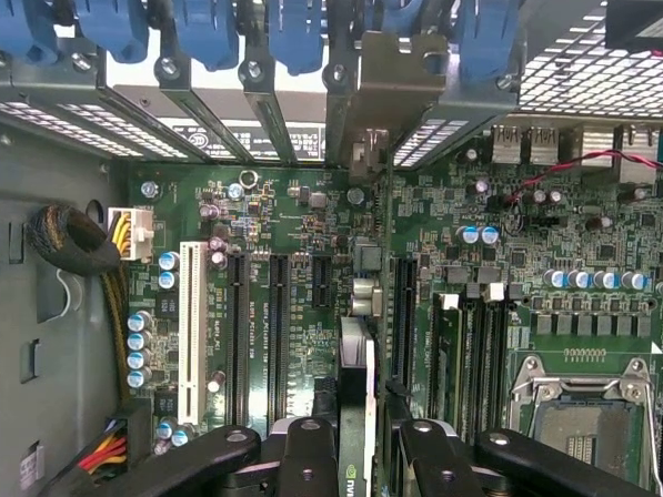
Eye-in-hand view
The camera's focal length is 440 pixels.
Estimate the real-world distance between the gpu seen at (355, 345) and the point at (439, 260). 3.6 inches.
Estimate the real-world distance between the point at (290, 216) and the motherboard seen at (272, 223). 0.4 inches.
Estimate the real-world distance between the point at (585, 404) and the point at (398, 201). 5.6 inches.
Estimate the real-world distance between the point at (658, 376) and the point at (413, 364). 5.1 inches.
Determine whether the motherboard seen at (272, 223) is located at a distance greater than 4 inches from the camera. Yes.
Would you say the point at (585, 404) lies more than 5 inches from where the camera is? Yes.
